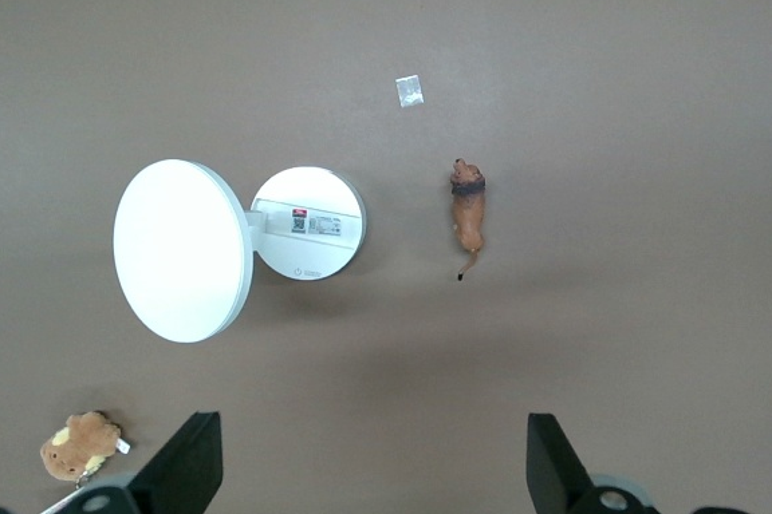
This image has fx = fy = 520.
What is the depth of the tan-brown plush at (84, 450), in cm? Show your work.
Actual span ≈ 5.9 cm
Endpoints: (63, 429), (100, 466)
Span in pixels = √((100 - 63)² + (466 - 429)²) = 52 px
Depth = focal length × actual span / span in pixels = 520 × 5.9 / 52 = 59.0 cm
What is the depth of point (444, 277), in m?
0.58
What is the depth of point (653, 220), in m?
0.56
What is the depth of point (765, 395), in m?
0.57
